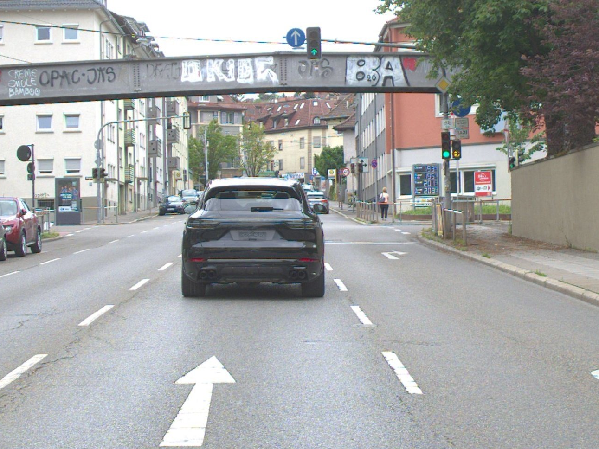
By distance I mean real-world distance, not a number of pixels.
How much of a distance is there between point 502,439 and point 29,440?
290cm

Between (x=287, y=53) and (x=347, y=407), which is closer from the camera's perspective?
(x=347, y=407)

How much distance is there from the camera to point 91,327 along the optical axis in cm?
1748

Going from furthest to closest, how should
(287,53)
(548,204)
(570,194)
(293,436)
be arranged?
(287,53), (548,204), (570,194), (293,436)

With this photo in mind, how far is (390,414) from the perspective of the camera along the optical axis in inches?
424

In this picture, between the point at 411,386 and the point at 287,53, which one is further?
the point at 287,53

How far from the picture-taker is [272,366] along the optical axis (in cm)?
1374

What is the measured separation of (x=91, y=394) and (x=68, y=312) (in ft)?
26.2

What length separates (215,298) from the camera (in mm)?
21462

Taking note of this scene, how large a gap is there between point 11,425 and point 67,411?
0.68m

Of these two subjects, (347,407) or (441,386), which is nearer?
(347,407)

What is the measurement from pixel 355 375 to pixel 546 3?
77.6 ft

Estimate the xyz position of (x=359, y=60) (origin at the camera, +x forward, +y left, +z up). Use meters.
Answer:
(54.15, -2.03, 5.57)

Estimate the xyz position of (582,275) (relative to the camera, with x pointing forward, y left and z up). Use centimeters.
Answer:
(2506, -446, -80)

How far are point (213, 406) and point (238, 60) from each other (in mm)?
43532

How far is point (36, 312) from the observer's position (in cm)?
1991

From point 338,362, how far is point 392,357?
0.53 metres

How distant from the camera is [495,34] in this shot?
36380mm

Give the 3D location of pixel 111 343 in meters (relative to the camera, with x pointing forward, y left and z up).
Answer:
(15.82, 1.87, -1.18)

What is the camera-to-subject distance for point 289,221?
2089 centimetres

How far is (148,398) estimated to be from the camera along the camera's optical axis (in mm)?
11639

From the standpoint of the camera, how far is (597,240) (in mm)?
32810

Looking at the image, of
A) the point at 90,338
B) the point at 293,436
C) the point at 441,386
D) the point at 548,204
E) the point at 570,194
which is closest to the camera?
the point at 293,436
